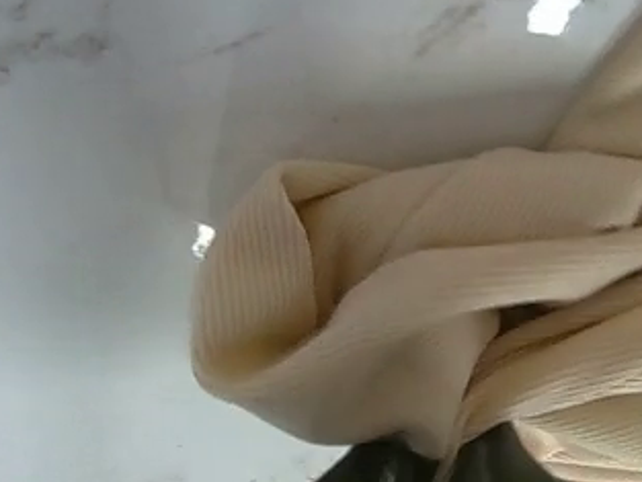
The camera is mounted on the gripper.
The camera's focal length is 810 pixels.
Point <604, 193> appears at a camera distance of 4 in.
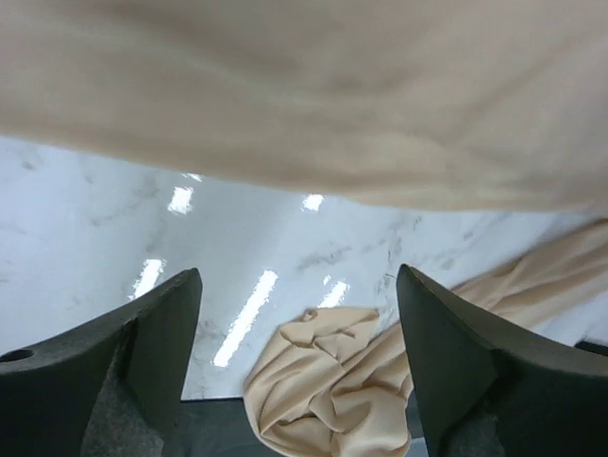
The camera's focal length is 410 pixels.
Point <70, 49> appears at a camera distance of 6 in.
